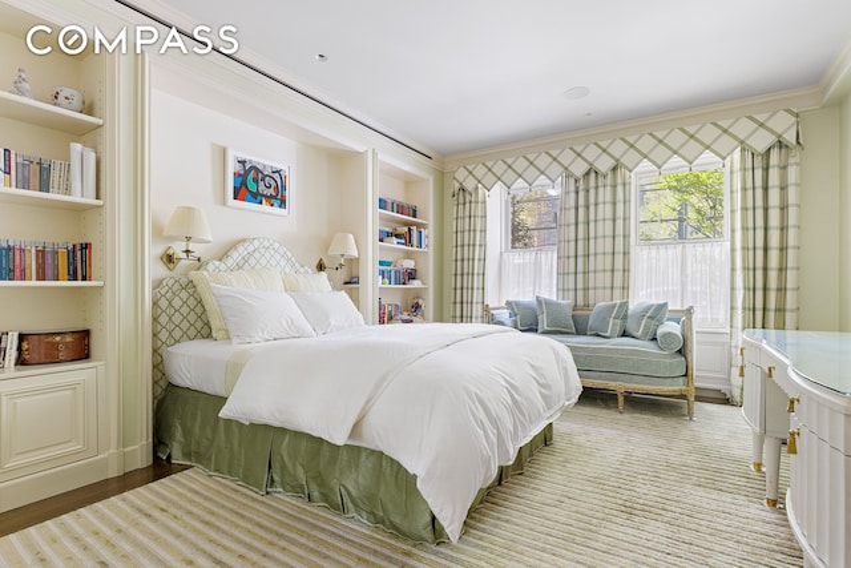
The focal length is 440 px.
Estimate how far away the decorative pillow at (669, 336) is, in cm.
351.8
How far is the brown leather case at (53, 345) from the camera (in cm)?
226.1
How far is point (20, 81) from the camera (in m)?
2.176
